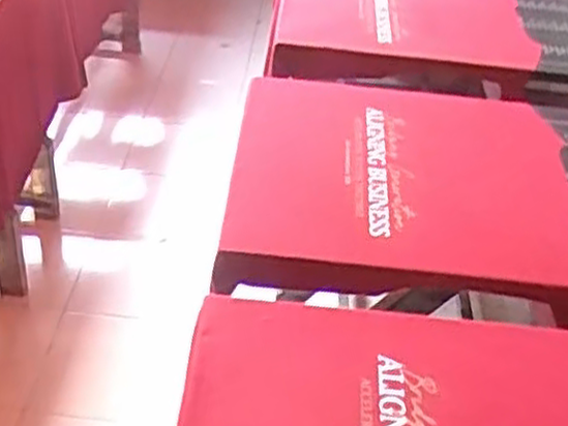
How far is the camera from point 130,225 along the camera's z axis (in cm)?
265.3

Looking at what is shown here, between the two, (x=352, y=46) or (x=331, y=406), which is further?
(x=352, y=46)

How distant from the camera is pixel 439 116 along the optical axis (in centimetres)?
115.6

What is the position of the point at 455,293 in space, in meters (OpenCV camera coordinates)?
(0.193, 0.090, 0.881)

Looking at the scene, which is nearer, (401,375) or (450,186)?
(401,375)

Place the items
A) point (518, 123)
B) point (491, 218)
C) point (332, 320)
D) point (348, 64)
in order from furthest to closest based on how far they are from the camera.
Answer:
point (348, 64) → point (518, 123) → point (491, 218) → point (332, 320)

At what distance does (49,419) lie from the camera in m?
1.75

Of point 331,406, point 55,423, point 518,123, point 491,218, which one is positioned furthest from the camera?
point 55,423

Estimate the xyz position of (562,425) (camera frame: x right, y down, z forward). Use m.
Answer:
(0.245, 0.187, 0.692)

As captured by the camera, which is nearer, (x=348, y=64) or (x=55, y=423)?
(x=348, y=64)

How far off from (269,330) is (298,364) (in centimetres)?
4.9

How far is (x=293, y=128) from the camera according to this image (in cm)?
104.1

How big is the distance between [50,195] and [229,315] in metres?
1.61

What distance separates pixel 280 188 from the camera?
96.7 cm

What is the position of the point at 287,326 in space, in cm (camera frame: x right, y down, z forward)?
(0.3, 11.0, 76.4)

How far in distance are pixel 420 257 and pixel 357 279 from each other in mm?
78

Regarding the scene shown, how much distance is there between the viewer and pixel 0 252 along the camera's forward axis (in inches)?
87.09

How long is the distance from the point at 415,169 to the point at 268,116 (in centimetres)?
20.8

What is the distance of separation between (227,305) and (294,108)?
15.39 inches

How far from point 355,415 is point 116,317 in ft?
5.10

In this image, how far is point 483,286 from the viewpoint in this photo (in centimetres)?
87.5

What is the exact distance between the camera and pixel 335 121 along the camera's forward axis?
3.523 feet

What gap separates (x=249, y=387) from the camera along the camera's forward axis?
70.4cm
